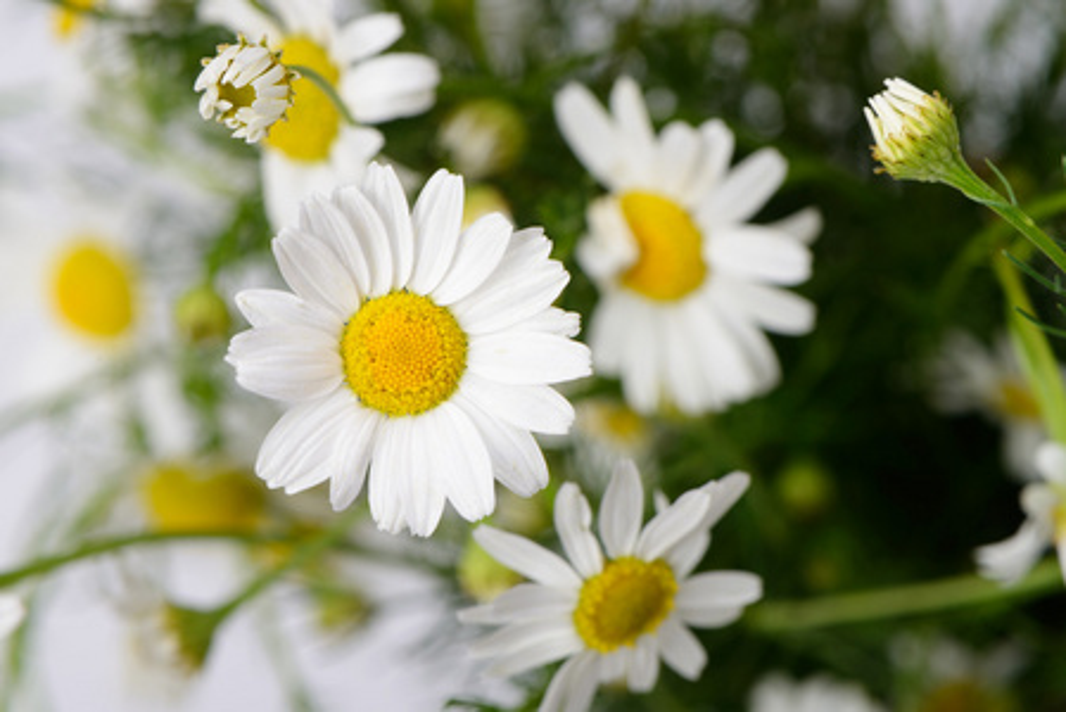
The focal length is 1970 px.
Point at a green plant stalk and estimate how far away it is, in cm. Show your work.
Pixel: (898, 601)
Endpoints: (749, 623), (1062, 580)
Apparent span = √((1062 - 749)² + (623 - 580)²) = 316 px
Real span ≈ 2.9 cm
Depth = focal length · real span / apparent span = 1970 · 2.9 / 316 = 18.1 cm
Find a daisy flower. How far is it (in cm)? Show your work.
Pixel: (409, 354)
Endpoints: (347, 188), (471, 516)
Apparent span = √((471 - 347)² + (516 - 188)²) = 351 px
Real span ≈ 2.3 cm
Depth = focal length · real span / apparent span = 1970 · 2.3 / 351 = 12.9 cm
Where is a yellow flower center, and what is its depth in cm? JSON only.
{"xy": [402, 354], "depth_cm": 13.2}
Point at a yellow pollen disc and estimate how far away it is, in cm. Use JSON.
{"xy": [307, 105], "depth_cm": 14.9}
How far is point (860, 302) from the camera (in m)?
0.202
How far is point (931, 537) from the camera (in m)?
0.215
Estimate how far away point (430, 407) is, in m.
0.135
